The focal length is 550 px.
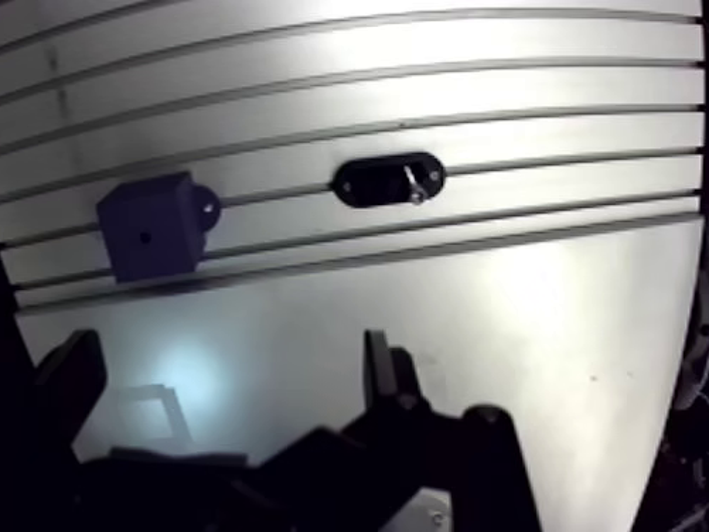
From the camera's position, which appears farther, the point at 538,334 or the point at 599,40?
the point at 538,334

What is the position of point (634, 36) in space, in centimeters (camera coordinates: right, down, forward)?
(29.2, -23.8, 47.1)

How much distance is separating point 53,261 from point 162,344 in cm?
14.8

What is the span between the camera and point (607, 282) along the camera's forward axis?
560 mm

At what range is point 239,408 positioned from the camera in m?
0.579

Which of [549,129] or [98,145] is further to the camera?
[549,129]

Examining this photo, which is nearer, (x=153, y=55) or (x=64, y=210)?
(x=153, y=55)

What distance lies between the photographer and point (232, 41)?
17.79 inches

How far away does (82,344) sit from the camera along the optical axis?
151mm

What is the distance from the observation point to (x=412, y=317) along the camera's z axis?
0.557 meters

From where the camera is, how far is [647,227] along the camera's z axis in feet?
1.773

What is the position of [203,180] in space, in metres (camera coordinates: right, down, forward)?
(-0.141, -0.081, 0.492)

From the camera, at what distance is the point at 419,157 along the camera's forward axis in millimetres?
493

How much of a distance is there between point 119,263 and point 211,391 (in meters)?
0.194

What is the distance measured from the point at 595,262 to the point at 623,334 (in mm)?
112

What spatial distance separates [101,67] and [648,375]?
2.366 feet

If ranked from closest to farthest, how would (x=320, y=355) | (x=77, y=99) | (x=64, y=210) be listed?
1. (x=77, y=99)
2. (x=64, y=210)
3. (x=320, y=355)

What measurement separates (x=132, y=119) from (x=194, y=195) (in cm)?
9.6

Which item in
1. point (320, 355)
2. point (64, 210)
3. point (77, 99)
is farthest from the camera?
point (320, 355)

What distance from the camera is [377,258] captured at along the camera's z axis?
0.535m

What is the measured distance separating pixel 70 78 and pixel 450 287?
1.417 ft

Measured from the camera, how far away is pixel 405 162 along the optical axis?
0.491 metres

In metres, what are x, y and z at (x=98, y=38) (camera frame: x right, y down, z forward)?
(-0.233, -0.212, 0.428)
